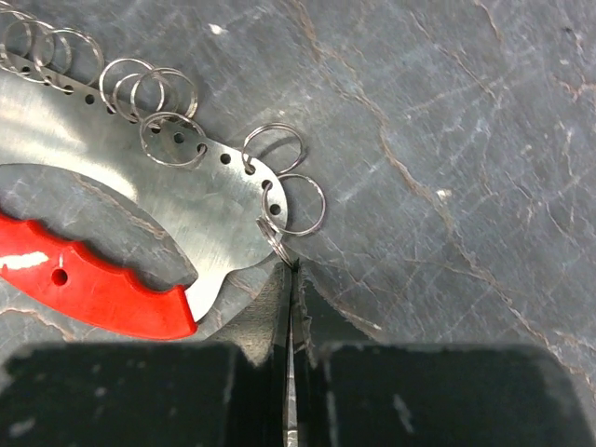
What's the z-distance of the spot at pixel column 460, row 248 from the camera? Roughly is fine.
Answer:
Approximately 15 cm
Distance of the spot at pixel column 225, row 134 from the lens? Roughly is fine.
Answer:
Approximately 16 cm
How far is the spot at pixel column 466, row 262 from where the picture was taken? Roughly is fine.
Answer:
Approximately 15 cm
How far are the spot at pixel column 381, row 47 and the spot at pixel column 225, row 134 from each other? Roughly is fine.
Answer:
Approximately 7 cm
So how far is the spot at pixel column 466, row 262 from the spot at pixel column 124, row 251? Roughly is fine.
Answer:
Approximately 13 cm
Give me the depth of the spot at pixel column 357, row 51. Roughly is fine.
Answer:
Approximately 15 cm
